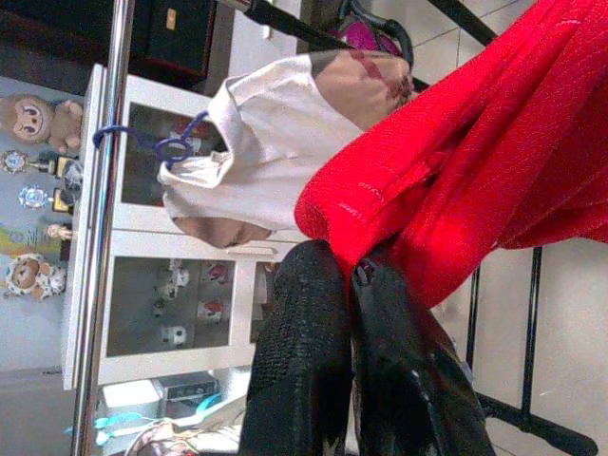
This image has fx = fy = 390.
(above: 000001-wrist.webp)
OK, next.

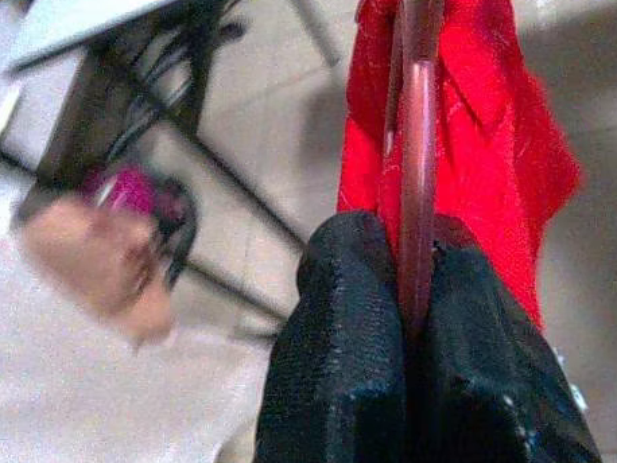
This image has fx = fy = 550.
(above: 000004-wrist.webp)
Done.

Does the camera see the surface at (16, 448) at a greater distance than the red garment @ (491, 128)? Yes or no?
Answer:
Yes
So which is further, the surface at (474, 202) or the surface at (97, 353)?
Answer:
surface at (97, 353)
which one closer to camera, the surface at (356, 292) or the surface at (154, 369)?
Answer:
surface at (356, 292)
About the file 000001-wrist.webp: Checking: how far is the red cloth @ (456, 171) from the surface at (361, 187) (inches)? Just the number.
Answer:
0.9
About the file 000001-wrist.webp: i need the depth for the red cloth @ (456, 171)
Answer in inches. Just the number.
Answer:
3.5
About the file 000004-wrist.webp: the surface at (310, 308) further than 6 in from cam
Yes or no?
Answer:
No
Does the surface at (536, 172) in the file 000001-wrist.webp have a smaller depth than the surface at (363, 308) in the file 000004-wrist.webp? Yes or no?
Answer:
No
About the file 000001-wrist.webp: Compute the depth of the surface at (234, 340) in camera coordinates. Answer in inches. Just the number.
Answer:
39.5
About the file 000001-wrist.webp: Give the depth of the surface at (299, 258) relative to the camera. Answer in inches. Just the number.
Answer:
3.1
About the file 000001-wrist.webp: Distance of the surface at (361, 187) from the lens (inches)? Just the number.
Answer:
3.4
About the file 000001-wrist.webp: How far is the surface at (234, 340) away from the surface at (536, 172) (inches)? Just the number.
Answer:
39.1
